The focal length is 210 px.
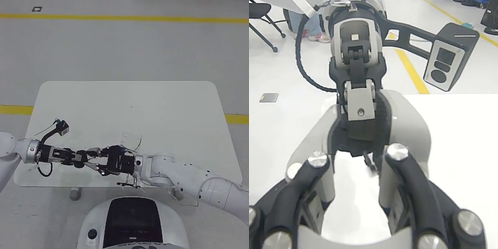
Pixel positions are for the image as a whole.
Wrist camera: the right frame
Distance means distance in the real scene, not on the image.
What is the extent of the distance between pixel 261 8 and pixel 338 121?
2.54 meters

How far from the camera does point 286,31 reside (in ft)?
8.30

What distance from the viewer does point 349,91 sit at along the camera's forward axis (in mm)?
160

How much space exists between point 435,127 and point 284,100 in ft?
4.46

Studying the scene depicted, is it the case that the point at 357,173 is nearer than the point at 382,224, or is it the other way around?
the point at 382,224

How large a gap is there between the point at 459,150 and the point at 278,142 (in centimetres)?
111.0

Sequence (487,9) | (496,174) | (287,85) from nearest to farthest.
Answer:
(496,174) → (287,85) → (487,9)

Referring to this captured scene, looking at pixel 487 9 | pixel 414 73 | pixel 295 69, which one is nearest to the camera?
pixel 295 69

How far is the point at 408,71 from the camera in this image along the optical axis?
83.26 inches

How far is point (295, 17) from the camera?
7.580 feet

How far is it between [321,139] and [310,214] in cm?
3.4

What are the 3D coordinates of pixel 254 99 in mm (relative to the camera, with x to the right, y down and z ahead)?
(-933, -196, 1511)

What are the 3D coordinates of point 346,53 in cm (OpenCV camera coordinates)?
(-2.2, -5.7, 15.9)

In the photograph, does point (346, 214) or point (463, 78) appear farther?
point (463, 78)

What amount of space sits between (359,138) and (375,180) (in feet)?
0.77

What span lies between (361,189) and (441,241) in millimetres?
311

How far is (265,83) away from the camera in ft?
5.48

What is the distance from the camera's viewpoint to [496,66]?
2.38 m

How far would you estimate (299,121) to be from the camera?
1405mm

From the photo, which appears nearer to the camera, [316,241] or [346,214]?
[316,241]

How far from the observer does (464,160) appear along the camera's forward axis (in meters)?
0.44

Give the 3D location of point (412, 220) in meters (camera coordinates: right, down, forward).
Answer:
(0.012, 0.030, 0.070)

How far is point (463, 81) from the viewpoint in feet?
6.76
